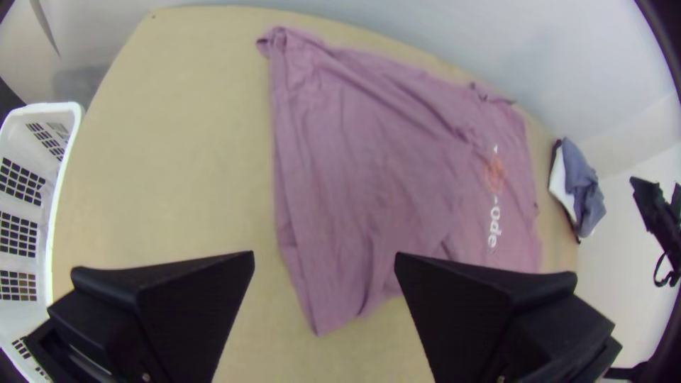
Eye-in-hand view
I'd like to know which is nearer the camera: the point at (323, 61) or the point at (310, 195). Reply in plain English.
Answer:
The point at (310, 195).
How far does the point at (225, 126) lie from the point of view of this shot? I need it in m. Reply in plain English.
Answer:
Its depth is about 0.265 metres.
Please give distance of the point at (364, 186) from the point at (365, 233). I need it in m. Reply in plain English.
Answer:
0.056 metres or so.
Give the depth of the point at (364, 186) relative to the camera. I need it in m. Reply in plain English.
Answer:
About 0.288 metres from the camera.
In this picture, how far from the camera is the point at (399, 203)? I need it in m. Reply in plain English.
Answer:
Maybe 0.295 metres.
